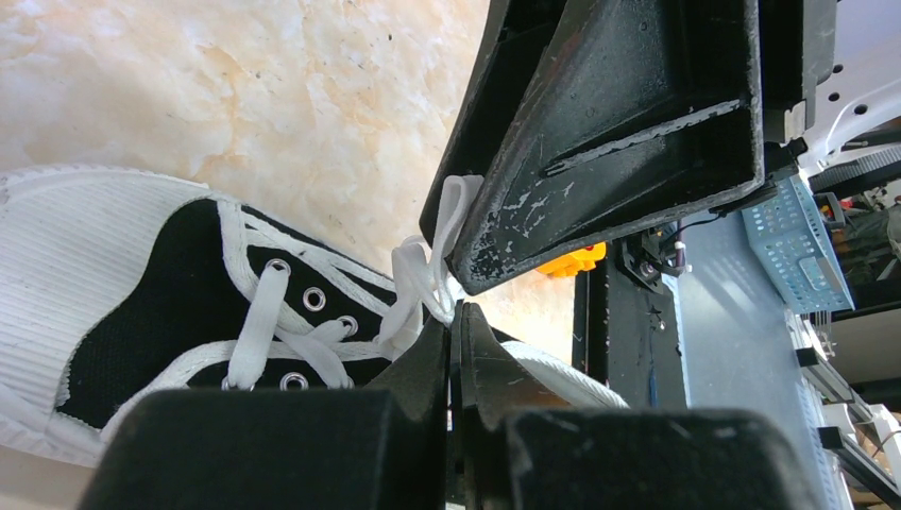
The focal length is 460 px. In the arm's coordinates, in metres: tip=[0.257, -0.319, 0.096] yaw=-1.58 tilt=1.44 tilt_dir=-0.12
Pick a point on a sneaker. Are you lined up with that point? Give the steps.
Sneaker: at (170, 292)
Going straight down, the gripper lands at: (341, 371)
Offset right in the picture: about -0.076 m
Offset up in the picture: about 0.000 m
Picture right, in the arm's axes = (cos(yaw), sin(yaw)) = (cos(-1.58), sin(-1.58)) = (-0.009, -1.000)
Picture up, in the arm's axes = (-sin(yaw), cos(yaw)) = (1.000, -0.009)
Move = offset right * picture right + offset up * picture up = -0.076 * (-0.009, -1.000) + 0.000 * (1.000, -0.009) = (0.001, 0.076) m
New position = tip + move = (0.257, -0.319) + (0.001, 0.076) = (0.258, -0.243) m
Distance to move = sqrt(0.001^2 + 0.076^2) = 0.076 m
Lined up (within 0.02 m)? 0.076 >= 0.02, so no
